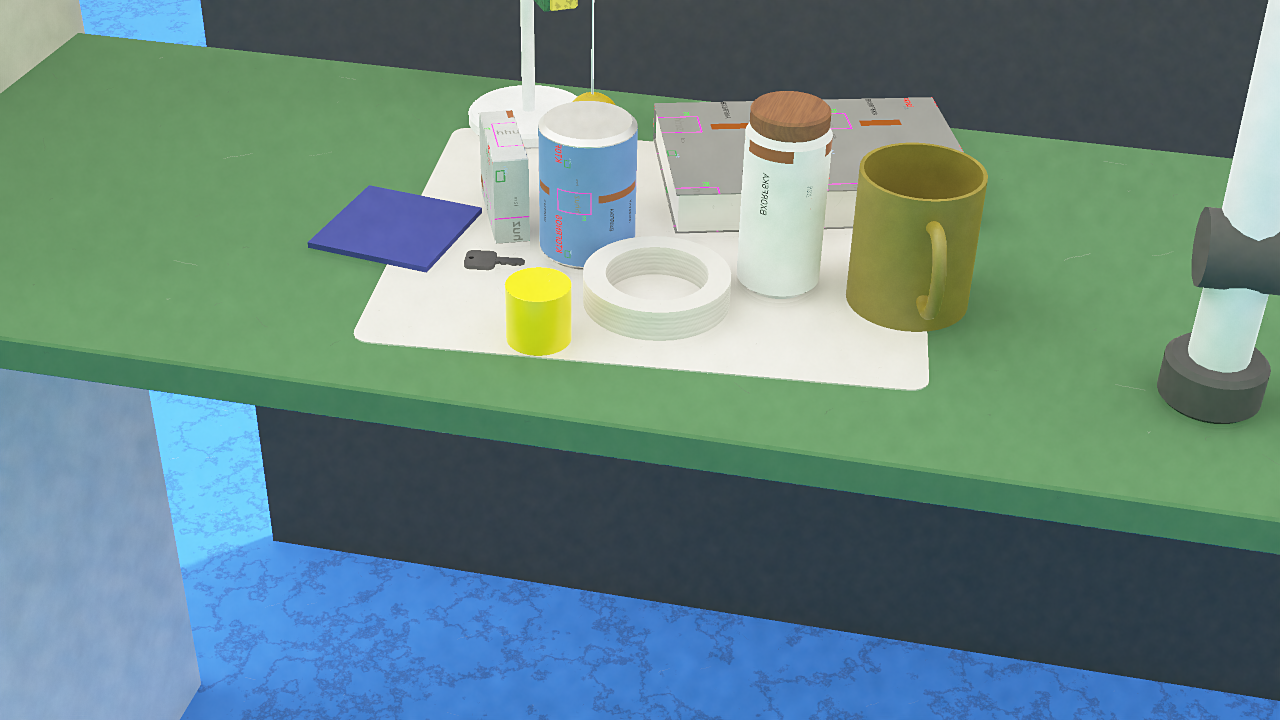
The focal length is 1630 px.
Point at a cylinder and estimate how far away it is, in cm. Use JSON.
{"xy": [538, 311], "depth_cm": 112.5}
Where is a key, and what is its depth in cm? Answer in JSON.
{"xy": [488, 260], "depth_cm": 124.7}
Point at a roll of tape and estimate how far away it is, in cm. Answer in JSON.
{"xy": [656, 313], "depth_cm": 115.2}
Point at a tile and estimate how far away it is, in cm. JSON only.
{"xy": [396, 228], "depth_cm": 128.2}
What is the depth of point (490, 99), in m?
1.461
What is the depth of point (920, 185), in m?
1.213
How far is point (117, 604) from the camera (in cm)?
185.2
